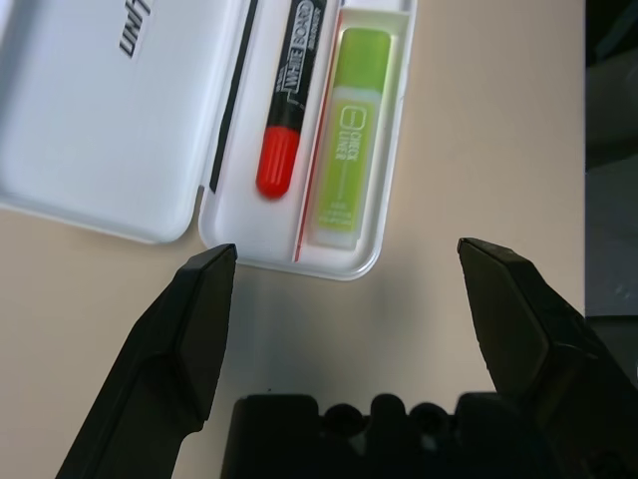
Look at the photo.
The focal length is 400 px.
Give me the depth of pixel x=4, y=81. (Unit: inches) 4.8 in
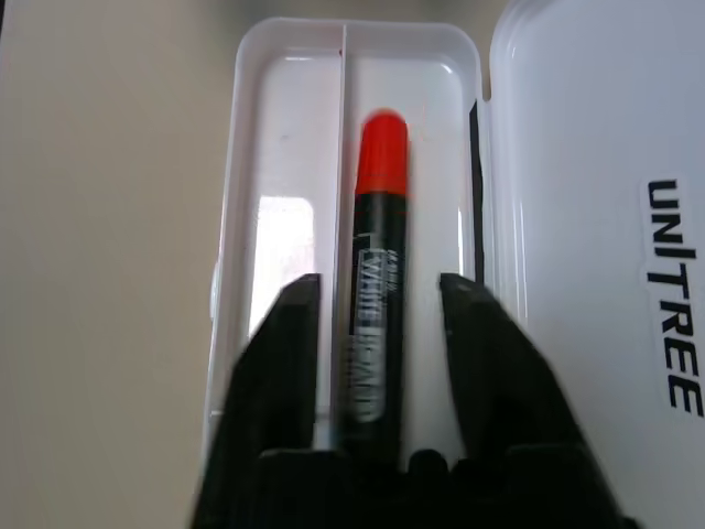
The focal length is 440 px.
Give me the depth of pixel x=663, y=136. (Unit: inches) 4.0 in
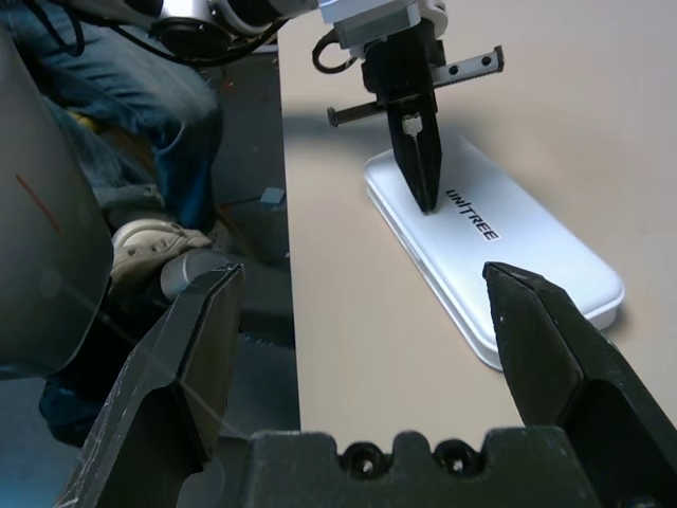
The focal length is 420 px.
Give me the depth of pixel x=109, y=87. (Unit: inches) 29.7 in
